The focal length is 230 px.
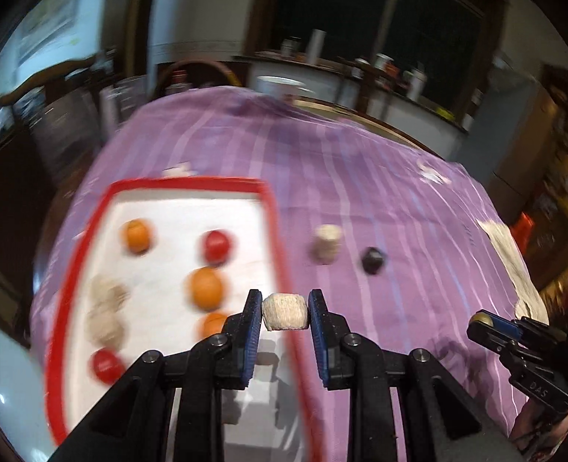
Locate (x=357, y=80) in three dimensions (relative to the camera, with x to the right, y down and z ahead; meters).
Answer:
(0.496, -1.029, 1.243)

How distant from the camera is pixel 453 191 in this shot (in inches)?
18.16

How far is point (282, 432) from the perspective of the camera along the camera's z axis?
11.7 cm

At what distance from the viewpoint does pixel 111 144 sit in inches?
11.33

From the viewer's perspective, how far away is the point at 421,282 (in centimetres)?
23.9

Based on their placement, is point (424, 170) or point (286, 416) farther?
point (424, 170)

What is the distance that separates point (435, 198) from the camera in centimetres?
39.2

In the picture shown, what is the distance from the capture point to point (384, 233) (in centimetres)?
28.7

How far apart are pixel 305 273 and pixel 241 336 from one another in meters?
0.15

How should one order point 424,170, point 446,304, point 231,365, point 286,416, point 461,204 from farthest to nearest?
point 424,170
point 461,204
point 446,304
point 286,416
point 231,365

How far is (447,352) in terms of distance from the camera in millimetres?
172

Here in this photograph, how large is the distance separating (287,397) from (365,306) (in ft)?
0.38

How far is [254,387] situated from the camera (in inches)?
5.51

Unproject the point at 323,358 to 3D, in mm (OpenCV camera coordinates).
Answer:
(14, 44, 69)

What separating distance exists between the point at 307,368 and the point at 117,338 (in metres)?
0.15

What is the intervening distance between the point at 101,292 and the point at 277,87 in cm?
50.1

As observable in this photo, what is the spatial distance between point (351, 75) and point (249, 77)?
702 mm

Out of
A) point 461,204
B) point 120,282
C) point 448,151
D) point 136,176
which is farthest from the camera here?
point 448,151

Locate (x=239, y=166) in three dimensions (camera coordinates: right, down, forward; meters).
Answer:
(-0.065, -0.095, 0.321)

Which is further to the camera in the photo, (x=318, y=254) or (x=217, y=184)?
(x=217, y=184)

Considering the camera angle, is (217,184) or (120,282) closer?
(120,282)

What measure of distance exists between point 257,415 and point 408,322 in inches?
6.79

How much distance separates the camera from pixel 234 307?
18.4 centimetres
